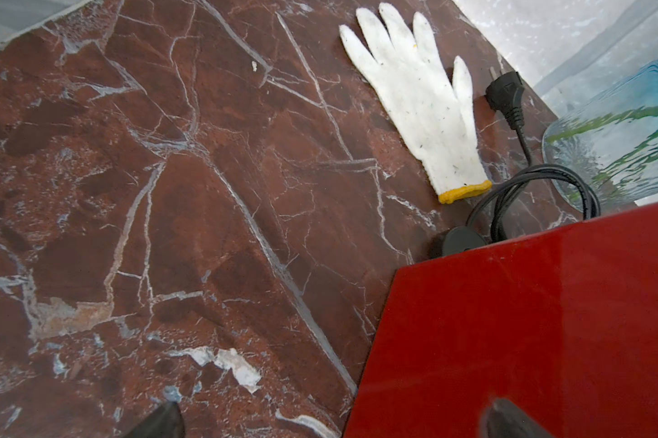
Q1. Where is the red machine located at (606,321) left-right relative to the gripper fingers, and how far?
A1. 4.1 inches right

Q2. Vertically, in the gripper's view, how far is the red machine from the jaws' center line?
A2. 0.4 inches up

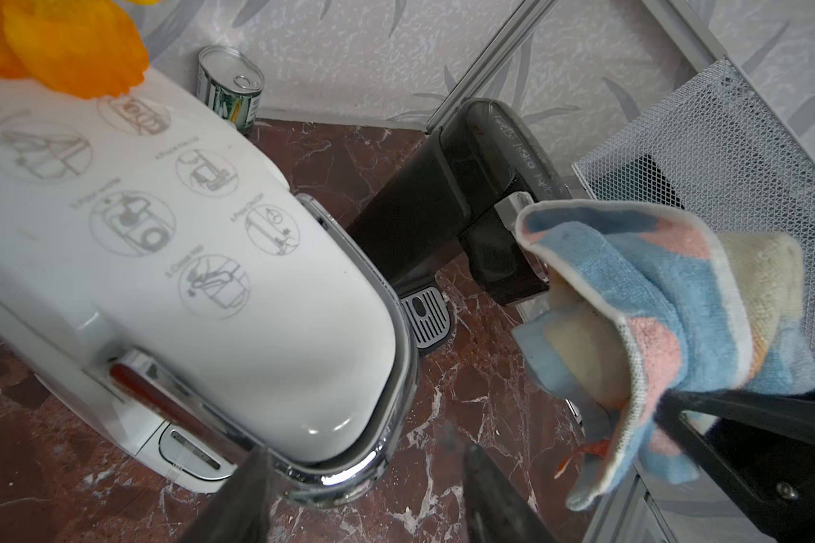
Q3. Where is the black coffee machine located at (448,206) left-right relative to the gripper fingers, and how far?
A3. 3.2 inches right

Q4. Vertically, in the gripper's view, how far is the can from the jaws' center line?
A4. 4.0 inches up

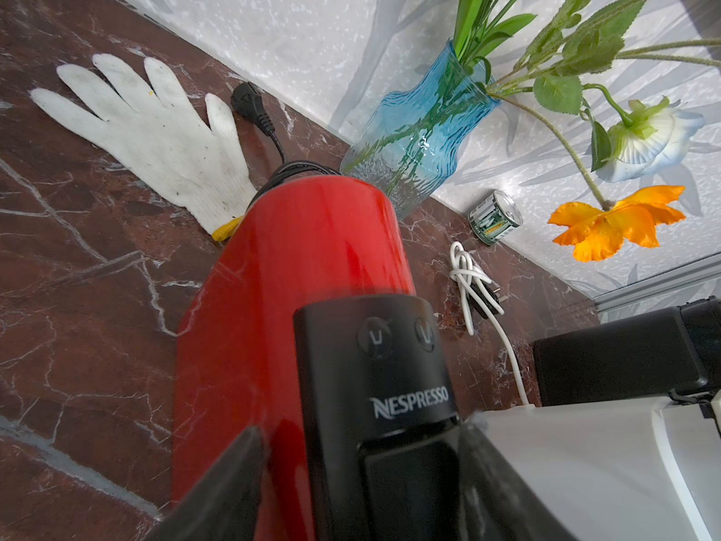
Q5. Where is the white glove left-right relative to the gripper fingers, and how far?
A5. 8.2 inches left

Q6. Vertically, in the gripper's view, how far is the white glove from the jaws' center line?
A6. 2.8 inches up

